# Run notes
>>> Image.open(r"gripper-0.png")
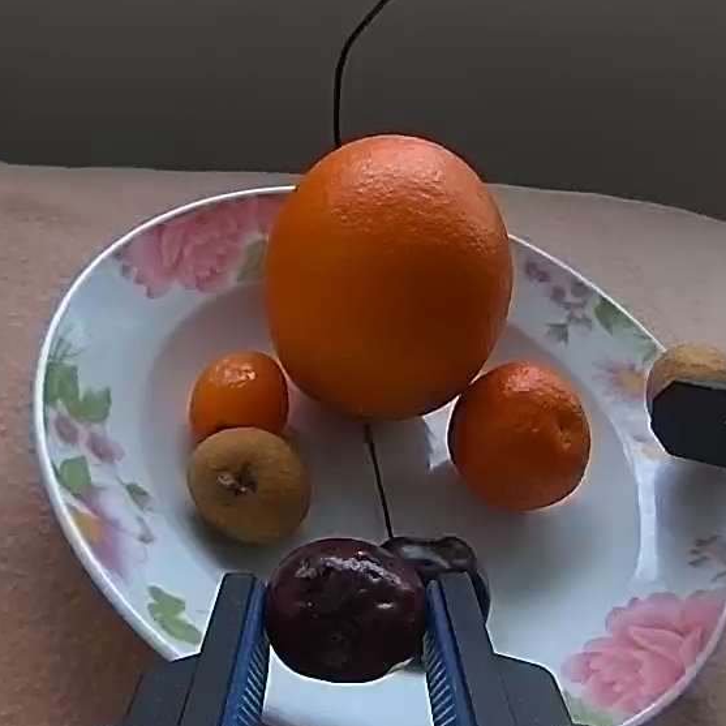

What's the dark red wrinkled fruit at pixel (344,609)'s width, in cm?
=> 2.3
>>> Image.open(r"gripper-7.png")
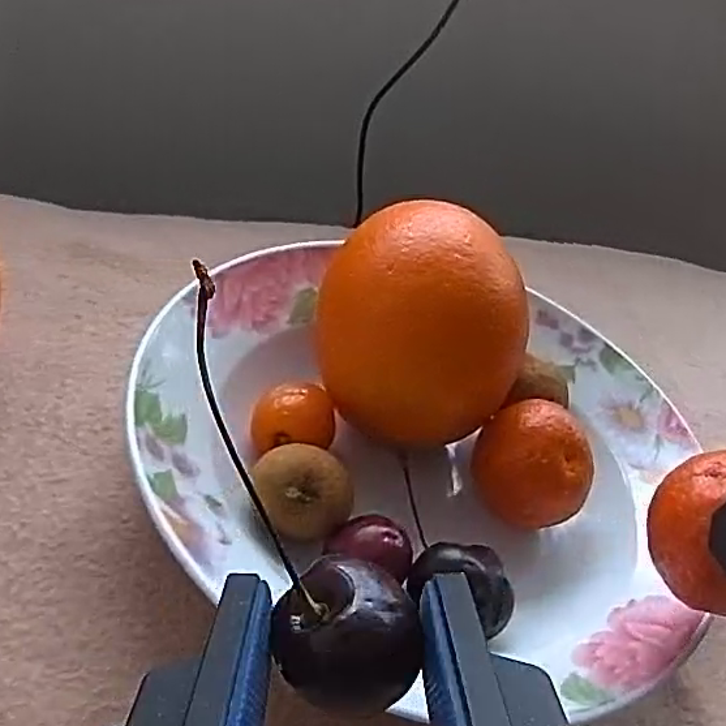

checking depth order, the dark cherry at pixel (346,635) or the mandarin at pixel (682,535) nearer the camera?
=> dark cherry
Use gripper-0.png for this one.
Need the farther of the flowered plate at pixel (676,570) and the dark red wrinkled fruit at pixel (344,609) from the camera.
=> flowered plate
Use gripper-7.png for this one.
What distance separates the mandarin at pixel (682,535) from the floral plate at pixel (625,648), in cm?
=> 4.0
